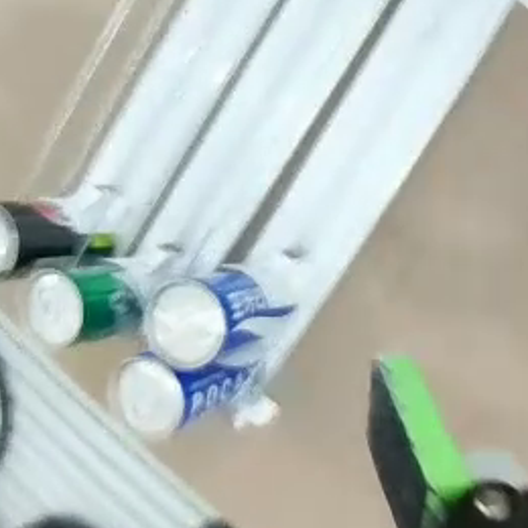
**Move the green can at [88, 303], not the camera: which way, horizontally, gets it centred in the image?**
Right

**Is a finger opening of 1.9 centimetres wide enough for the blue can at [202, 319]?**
No

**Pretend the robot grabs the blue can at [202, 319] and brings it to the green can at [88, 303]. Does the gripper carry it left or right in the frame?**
Left

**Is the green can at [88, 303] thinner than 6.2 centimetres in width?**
Yes

